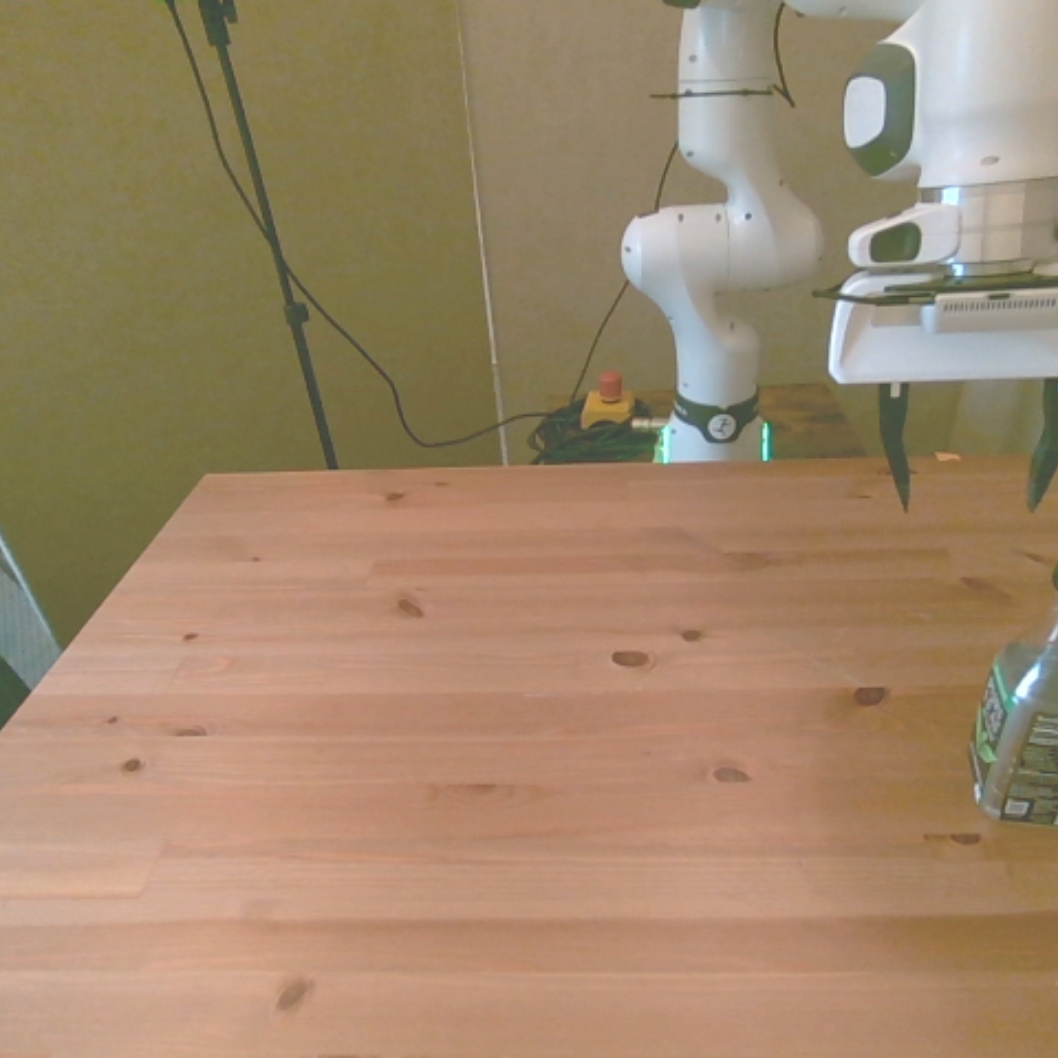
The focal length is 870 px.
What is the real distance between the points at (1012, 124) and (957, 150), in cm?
3.2
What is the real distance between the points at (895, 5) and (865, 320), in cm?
31.6
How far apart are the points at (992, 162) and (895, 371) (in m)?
0.14
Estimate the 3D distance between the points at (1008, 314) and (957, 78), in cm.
14.8
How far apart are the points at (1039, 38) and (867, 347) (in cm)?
19.5
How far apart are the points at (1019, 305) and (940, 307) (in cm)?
4.8
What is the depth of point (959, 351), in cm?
58.0
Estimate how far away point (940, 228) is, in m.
0.54
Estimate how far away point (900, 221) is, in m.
0.56
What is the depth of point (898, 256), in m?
0.56
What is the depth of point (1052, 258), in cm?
54.9
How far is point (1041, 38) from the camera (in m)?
0.49
